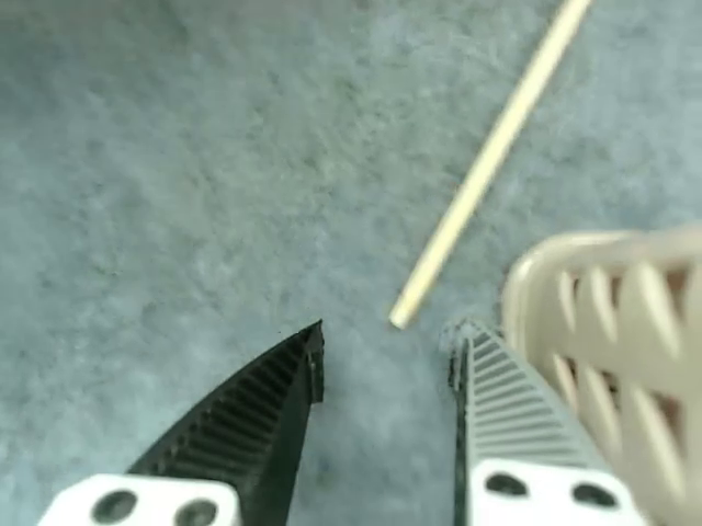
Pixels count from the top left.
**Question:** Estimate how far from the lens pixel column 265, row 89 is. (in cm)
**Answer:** About 15.9 centimeters

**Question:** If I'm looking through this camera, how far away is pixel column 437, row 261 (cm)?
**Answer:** About 15.4 centimeters

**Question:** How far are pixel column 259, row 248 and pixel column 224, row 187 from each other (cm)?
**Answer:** About 2.3 centimeters

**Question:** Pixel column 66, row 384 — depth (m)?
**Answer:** About 0.160 meters

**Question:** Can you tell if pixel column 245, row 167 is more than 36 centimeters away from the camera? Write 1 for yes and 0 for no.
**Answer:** 0

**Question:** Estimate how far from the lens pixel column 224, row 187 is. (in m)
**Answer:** About 0.159 meters

